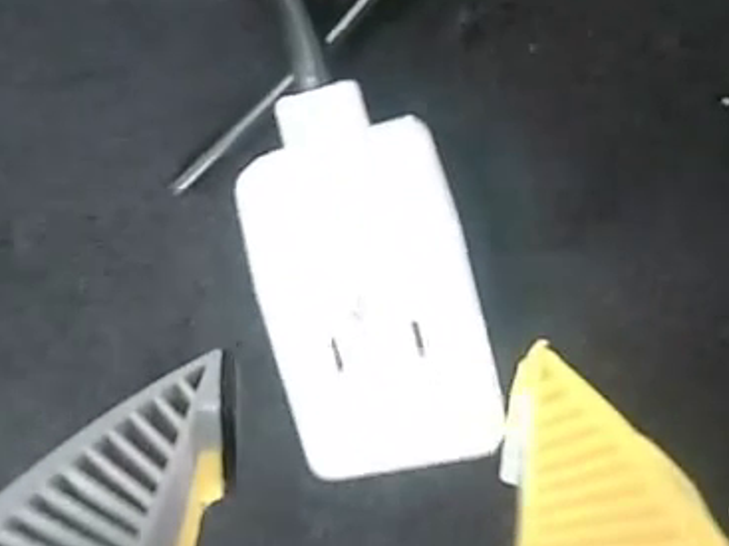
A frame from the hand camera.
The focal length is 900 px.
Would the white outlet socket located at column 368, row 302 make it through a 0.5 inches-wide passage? no
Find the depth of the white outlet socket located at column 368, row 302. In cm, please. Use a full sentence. From the lens, the white outlet socket located at column 368, row 302 is about 11.8 centimeters away.
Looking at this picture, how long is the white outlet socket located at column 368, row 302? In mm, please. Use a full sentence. In the real world, the longest dimension of the white outlet socket located at column 368, row 302 is about 53 millimeters.
